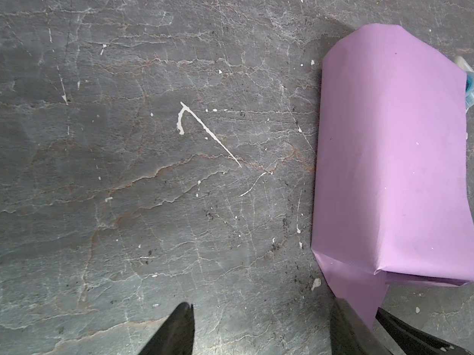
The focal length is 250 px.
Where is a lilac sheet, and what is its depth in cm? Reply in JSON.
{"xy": [393, 231], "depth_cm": 18.7}
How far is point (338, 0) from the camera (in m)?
0.318
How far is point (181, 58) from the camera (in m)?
0.211
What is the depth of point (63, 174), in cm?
16.4
